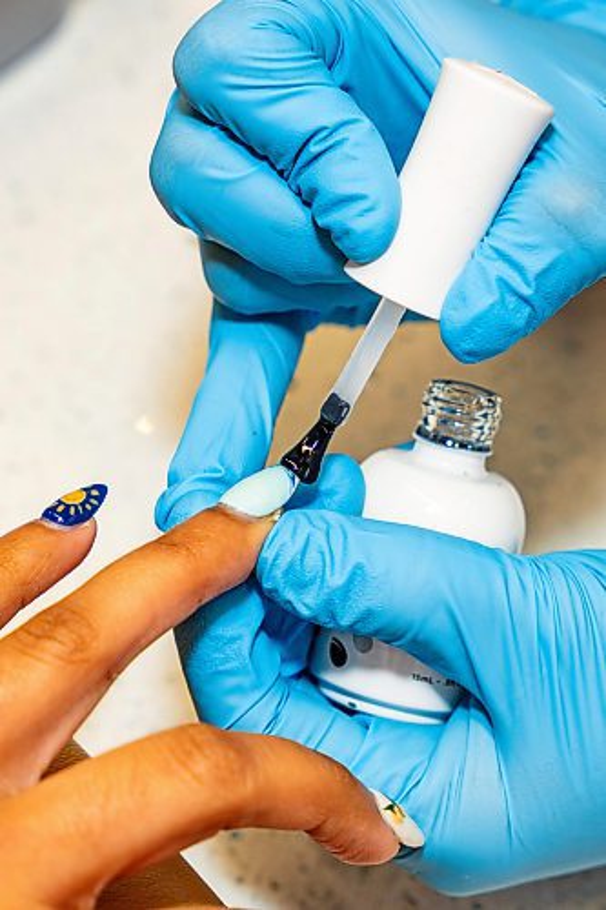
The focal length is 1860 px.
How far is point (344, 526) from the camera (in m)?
0.270
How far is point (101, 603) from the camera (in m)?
0.243
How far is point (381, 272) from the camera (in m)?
0.267
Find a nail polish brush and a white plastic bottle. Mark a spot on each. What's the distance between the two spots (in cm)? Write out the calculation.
Nail polish brush: at (434, 222), depth ≈ 26.3 cm
White plastic bottle: at (435, 506), depth ≈ 27.9 cm
Difference in the image plane ≈ 4.1 cm
Depth difference = 27.9 - 26.3 = 1.6 cm
Distance = √(difference in the image plane² + depth difference²) = √(4.1² + 1.6²) = 4.4 cm
